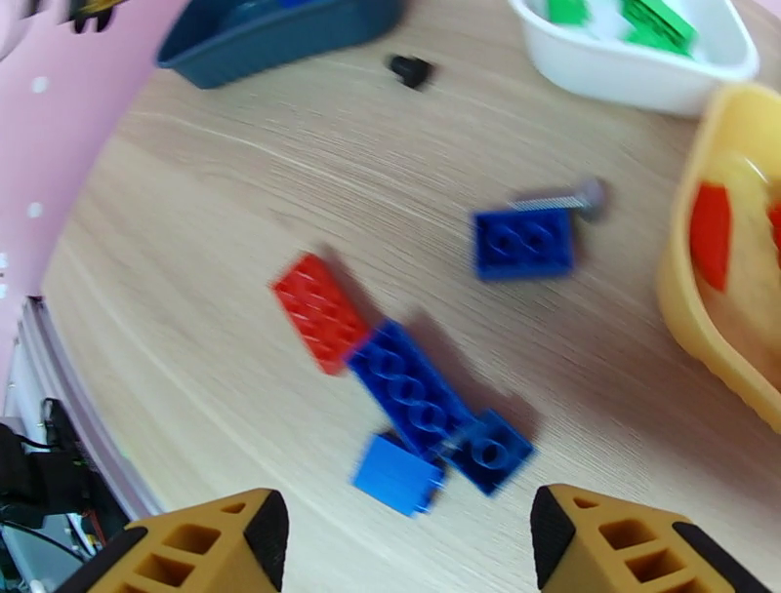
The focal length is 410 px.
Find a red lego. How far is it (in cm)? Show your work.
Position in the image: (320, 313)
Edge pixels: (297, 331), (347, 294)
Size in pixels = sqrt((347 - 297)^2 + (331 - 294)^2) = 62 px
Physical size: about 3.4 cm
Depth = focal length * physical size / size in pixels = 410 * 3.4 / 62 = 22.5 cm
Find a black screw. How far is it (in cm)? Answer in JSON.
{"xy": [411, 69], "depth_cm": 23.3}
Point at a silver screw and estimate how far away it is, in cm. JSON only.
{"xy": [557, 199], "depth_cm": 19.8}
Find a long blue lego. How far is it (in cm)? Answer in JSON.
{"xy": [411, 385], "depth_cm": 19.7}
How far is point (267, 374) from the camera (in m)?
0.24
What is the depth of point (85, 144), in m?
0.39
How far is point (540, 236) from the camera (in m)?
0.19
